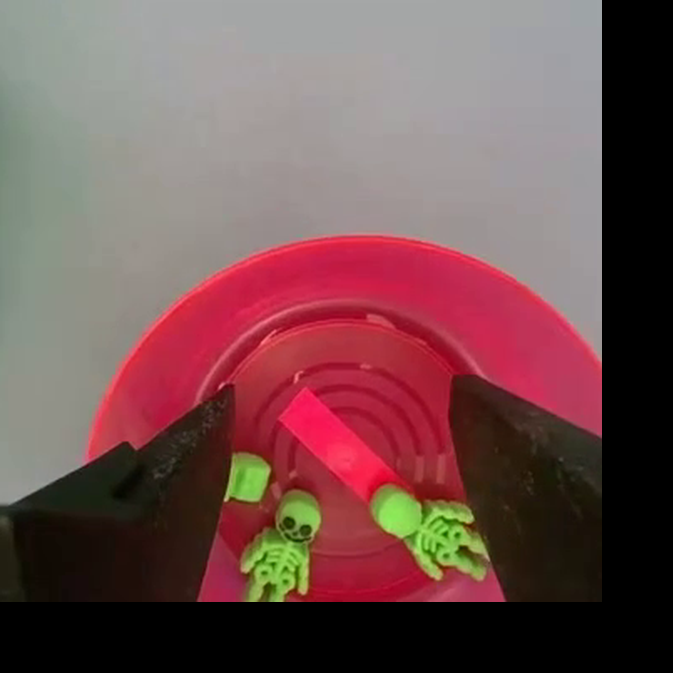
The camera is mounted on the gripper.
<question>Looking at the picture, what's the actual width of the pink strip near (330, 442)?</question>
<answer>1.2 cm, roughly.</answer>
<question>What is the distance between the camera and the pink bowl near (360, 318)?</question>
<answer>Maybe 15.1 cm.</answer>
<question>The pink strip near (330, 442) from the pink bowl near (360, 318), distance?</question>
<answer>3.6 cm</answer>
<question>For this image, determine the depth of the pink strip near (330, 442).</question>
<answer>15.3 cm.</answer>
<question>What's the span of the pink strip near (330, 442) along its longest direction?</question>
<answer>I'd say 3.4 cm.</answer>
